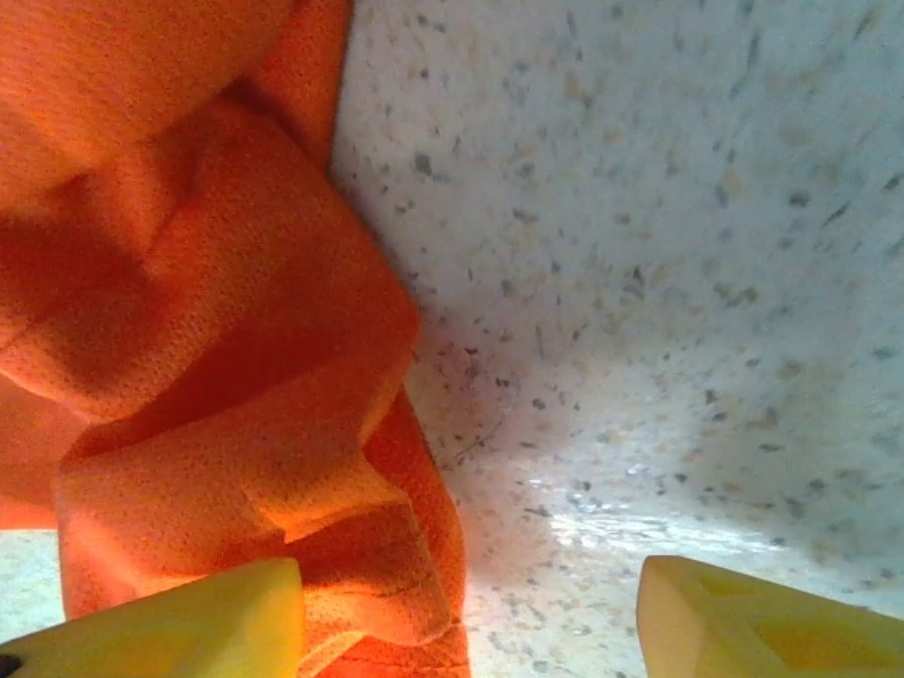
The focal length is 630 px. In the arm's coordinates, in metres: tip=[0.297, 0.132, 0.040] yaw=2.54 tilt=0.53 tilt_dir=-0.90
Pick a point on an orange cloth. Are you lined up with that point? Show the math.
Orange cloth: pixel (196, 319)
Spot straight below the gripper: (548, 495)
Error right in the image ~ -0.049 m
Error up in the image ~ 0.036 m
Image right, in the arm's axes = (cos(yaw), sin(yaw)) = (cos(2.54), sin(2.54)) = (-0.824, 0.566)
Image up, in the arm's axes = (-sin(yaw), cos(yaw)) = (-0.566, -0.824)
Move = error right * image right + error up * image up = -0.049 * (-0.824, 0.566) + 0.036 * (-0.566, -0.824) = (0.020, -0.057) m
Goal = tip + move = (0.297, 0.132) + (0.020, -0.057) = (0.317, 0.075) m
Distance to move = sqrt(0.020**2 + (-0.057)**2) = 0.060 m
Lined up (within 0.02 m)? 0.060 >= 0.02, so no
